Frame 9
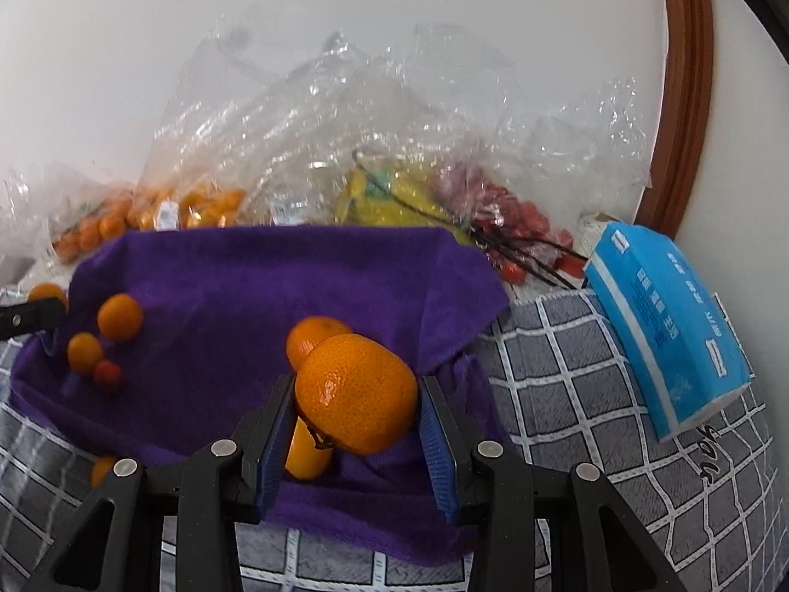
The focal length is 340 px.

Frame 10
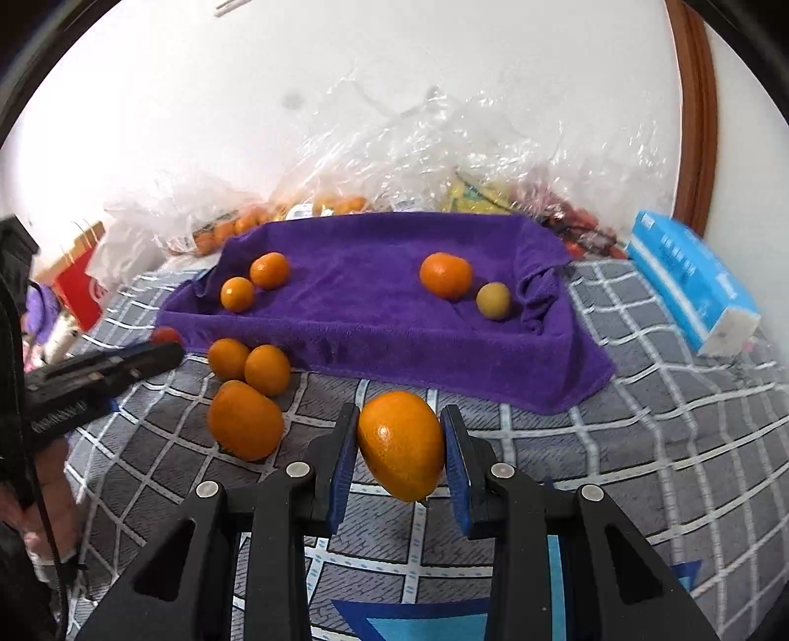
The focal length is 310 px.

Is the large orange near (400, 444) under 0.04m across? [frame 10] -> Yes.
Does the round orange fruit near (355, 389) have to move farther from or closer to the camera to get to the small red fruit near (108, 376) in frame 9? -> farther
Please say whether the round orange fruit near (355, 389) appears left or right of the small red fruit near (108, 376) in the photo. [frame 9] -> right
